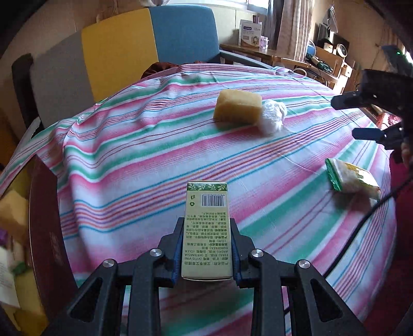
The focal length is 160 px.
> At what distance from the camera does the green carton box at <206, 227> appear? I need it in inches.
3.7
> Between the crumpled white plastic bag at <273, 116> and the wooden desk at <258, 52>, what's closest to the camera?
crumpled white plastic bag
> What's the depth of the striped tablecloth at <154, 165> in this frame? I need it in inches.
6.6
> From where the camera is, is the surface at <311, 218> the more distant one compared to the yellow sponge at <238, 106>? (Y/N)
N
